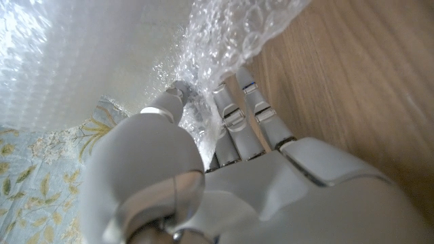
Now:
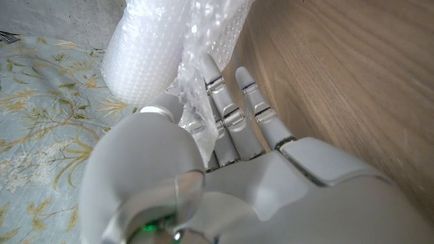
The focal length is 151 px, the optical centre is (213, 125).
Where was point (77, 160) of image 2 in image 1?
[95, 138]
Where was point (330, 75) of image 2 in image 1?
[322, 65]
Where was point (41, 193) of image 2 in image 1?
[71, 165]
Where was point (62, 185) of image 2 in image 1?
[85, 159]
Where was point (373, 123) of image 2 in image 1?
[352, 137]
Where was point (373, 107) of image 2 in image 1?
[356, 118]
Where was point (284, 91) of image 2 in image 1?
[278, 74]
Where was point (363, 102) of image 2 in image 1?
[348, 109]
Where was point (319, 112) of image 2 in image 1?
[305, 109]
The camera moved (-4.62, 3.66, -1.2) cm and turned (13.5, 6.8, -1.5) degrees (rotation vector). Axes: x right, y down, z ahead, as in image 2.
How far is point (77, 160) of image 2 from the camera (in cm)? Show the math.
Match in image 1: (95, 138)
Lens distortion: small
With the camera's turn undone = (95, 138) rotated by (-13.5, -6.8, 1.5) degrees = (55, 175)
Parallax in x = 55 - 77 = -22 px
Pixels from centre = 55 - 213 = -158 px
Depth = (focal length * move right - pixels from centre * move ahead) / parallax = (151 * (-4.62) - (-158) * (-1.2)) / (-22) = (-697.62 - 189.6) / (-22) = -887.22 / (-22) = 40.3 cm
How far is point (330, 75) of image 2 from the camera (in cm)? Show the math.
Match in image 1: (322, 65)
Lens distortion: small
With the camera's turn undone = (322, 65) rotated by (-13.5, -6.8, 1.5) degrees = (293, 108)
Parallax in x = 293 - 330 = -37 px
Pixels from centre = 293 - 213 = 80 px
Depth = (focal length * move right - pixels from centre * move ahead) / parallax = (151 * (-4.62) - 80 * (-1.2)) / (-37) = (-697.62 - (-96)) / (-37) = -601.62 / (-37) = 16.3 cm
